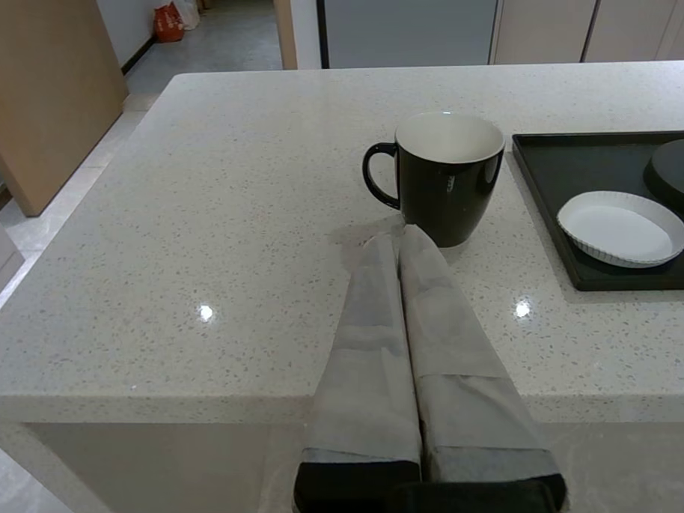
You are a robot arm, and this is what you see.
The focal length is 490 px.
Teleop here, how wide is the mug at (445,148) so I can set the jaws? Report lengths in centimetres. 9.9 cm.
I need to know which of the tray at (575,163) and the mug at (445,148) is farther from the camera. The tray.
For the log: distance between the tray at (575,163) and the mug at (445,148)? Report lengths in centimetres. 19.5 cm.
